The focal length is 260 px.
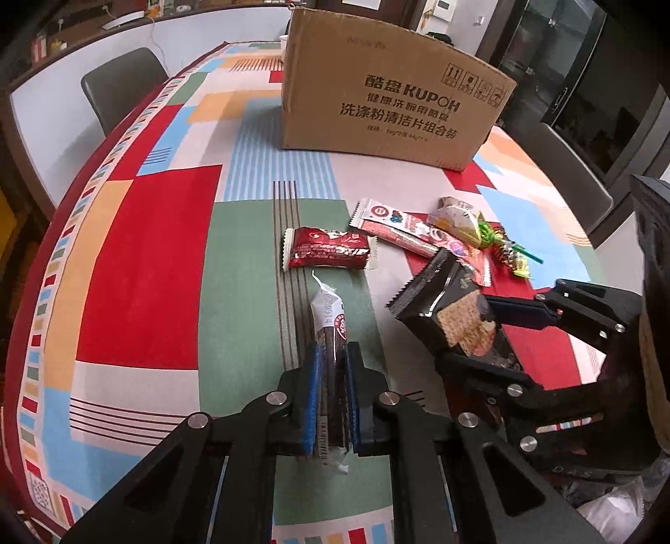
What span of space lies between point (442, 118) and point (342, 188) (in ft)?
0.45

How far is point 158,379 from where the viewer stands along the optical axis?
0.12 metres

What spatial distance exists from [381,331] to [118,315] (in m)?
0.17

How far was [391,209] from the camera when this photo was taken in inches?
7.92

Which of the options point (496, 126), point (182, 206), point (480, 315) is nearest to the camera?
point (480, 315)

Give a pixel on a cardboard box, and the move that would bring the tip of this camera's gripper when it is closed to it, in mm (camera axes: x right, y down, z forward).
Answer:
(390,101), offset (54, -205, 60)

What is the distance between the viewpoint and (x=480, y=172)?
11.97 inches

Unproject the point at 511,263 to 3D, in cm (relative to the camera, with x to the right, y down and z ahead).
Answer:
(17.0, -2.1, 20.0)

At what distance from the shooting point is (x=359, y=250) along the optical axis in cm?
16.4

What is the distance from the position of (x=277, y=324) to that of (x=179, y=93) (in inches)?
17.87

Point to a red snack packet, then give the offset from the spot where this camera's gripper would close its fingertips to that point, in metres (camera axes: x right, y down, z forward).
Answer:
(326, 248), offset (-0.003, -0.057, 0.029)

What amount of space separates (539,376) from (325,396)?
0.629 feet

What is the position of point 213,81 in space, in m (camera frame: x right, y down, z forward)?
(-0.229, -0.392, 0.340)

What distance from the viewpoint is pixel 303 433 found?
66mm

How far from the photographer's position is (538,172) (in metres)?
0.41

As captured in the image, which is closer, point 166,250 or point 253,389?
point 253,389

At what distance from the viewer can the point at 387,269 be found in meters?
0.18

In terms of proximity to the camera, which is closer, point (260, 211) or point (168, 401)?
point (168, 401)

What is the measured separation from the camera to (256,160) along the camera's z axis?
22.0 centimetres

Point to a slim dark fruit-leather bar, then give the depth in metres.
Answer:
(330, 335), 0.117 metres
